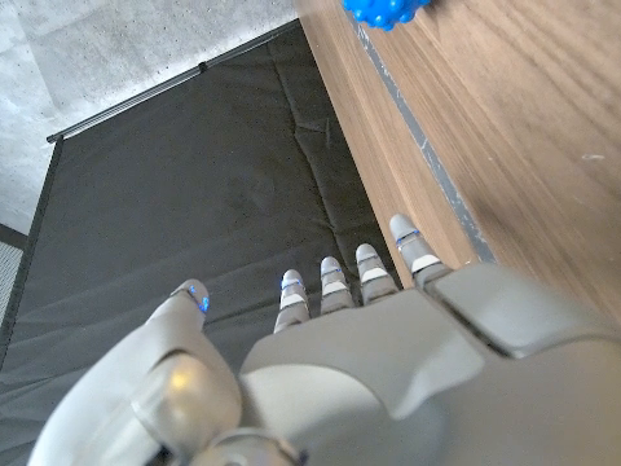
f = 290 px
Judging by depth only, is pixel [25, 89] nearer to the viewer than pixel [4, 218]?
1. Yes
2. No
1.
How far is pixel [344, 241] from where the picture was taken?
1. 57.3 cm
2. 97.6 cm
1.
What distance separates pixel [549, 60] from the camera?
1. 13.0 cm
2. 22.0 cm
1.
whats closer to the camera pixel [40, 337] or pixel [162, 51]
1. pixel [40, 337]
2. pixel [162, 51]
1.
